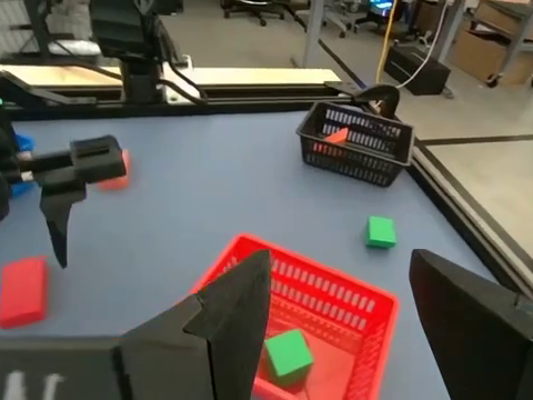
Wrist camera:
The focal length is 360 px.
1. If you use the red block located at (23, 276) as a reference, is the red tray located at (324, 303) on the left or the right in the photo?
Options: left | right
right
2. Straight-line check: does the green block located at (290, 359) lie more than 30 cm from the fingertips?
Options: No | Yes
No
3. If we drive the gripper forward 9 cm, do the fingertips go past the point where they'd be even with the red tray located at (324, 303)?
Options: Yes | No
No
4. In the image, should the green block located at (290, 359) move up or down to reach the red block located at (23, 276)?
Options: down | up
up
